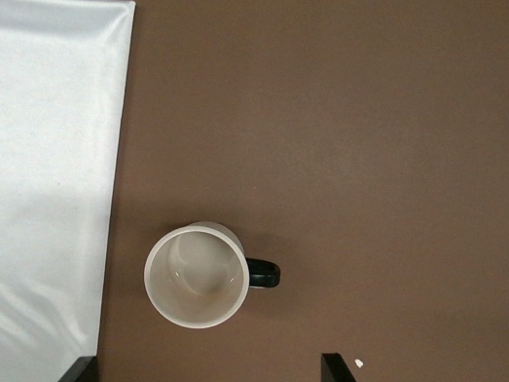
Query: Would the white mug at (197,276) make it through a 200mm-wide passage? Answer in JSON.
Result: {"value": true}
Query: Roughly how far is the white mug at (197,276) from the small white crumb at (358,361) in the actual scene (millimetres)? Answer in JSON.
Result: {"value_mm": 210}
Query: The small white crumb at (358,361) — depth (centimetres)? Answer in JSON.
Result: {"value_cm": 43.2}
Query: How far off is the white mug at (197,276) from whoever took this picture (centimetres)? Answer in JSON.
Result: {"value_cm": 42.7}
